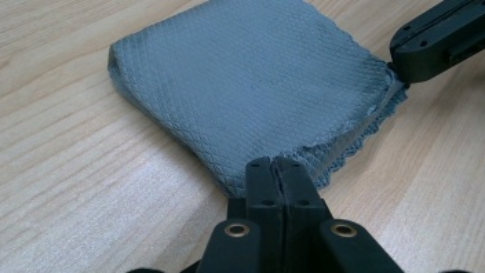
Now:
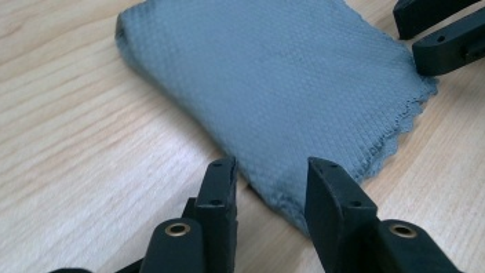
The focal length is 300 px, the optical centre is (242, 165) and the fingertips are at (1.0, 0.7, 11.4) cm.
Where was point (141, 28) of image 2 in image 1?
[133, 59]
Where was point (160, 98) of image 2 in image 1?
[157, 134]
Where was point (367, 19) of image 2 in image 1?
[358, 41]
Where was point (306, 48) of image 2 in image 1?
[296, 76]
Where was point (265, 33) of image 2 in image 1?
[256, 60]
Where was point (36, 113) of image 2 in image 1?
[28, 155]
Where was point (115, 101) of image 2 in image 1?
[110, 139]
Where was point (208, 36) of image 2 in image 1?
[201, 65]
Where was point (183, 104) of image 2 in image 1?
[178, 134]
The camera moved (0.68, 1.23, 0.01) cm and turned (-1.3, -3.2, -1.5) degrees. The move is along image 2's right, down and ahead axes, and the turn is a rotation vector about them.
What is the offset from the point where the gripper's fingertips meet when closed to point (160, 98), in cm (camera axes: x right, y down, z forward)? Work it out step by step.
Same point in image 1: (157, 134)
Lens distortion: small
Corrected for the turn = (157, 134) rotated by (1.3, 3.2, 1.5) degrees = (176, 126)
Shift in y = 126 − 98 = 28 px
Pixels from centre = 126 − 165 = -39 px
Depth = (focal length × move down − pixels from centre × move ahead) ÷ shift = (300 × 1.23 − (-39) × 0.01) ÷ 28 = (369 − (-0.39)) ÷ 28 = 369.39 ÷ 28 = 13.2 cm
Right of the camera = (x − centre x) × depth ÷ focal length = (160 − 242) × 13.2 ÷ 300 = -3.6 cm
Down from the camera = (y − centre y) × depth ÷ focal length = (98 − 165) × 13.2 ÷ 300 = -2.9 cm
Offset = (right, down, depth) − fingertips = (-3.6, -2.9, 13.2) − (1.0, 0.7, 11.4) = (-4.6, -3.6, 1.8) cm
Between the fingers? no
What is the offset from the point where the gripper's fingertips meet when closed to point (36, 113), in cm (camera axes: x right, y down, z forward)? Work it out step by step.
Same point in image 1: (28, 155)
Lens distortion: small
Corrected for the turn = (28, 155) rotated by (1.3, 3.2, 1.5) degrees = (53, 143)
Shift in y = 143 − 113 = 30 px
Pixels from centre = 143 − 165 = -22 px
Depth = (focal length × move down − pixels from centre × move ahead) ÷ shift = (300 × 1.23 − (-22) × 0.01) ÷ 30 = (369 − (-0.22)) ÷ 30 = 369.22 ÷ 30 = 12.3 cm
Right of the camera = (x − centre x) × depth ÷ focal length = (36 − 242) × 12.3 ÷ 300 = -8.4 cm
Down from the camera = (y − centre y) × depth ÷ focal length = (113 − 165) × 12.3 ÷ 300 = -2.1 cm
Offset = (right, down, depth) − fingertips = (-8.4, -2.1, 12.3) − (1.0, 0.7, 11.4) = (-9.4, -2.8, 0.9) cm
Between the fingers? no
